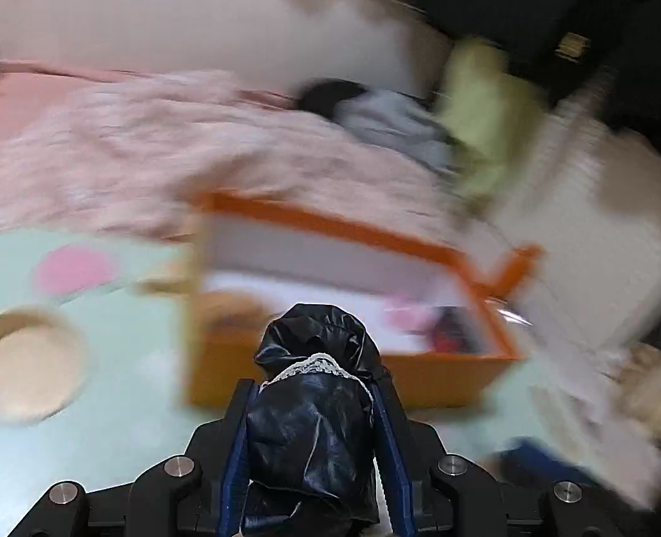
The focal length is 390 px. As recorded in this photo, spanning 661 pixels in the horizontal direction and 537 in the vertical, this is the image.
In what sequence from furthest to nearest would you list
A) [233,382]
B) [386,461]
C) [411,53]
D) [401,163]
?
[411,53] > [401,163] > [233,382] > [386,461]

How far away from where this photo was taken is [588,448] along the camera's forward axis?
13.00 inches

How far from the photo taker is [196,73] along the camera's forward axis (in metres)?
1.032

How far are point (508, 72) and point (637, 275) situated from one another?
0.612 meters

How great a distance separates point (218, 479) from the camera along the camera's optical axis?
2.73 inches

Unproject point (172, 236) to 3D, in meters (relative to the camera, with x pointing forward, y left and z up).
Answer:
(0.503, 0.214, 0.045)

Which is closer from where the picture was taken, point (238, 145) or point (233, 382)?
point (233, 382)

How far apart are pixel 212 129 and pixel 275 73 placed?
0.802 m

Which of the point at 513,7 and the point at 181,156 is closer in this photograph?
the point at 181,156

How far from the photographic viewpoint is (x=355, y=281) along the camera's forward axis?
0.344 m

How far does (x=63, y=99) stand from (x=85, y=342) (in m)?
1.040

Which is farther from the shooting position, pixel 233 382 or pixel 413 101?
pixel 413 101

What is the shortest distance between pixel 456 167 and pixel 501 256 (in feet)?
1.074

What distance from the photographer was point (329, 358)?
0.396 feet

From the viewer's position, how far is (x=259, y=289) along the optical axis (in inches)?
11.77

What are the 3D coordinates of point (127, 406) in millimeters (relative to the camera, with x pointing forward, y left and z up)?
(183, 110, -74)

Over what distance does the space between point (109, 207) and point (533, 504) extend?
532 mm

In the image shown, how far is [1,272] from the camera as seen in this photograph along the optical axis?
0.649 ft

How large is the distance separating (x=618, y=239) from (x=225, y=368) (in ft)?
3.033

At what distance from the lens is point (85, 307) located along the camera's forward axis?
0.217 m

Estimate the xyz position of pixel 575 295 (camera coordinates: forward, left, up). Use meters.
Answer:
(0.829, -0.606, -0.057)

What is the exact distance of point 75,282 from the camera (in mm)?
226

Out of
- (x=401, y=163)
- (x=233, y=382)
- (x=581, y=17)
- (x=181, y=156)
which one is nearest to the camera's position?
(x=233, y=382)
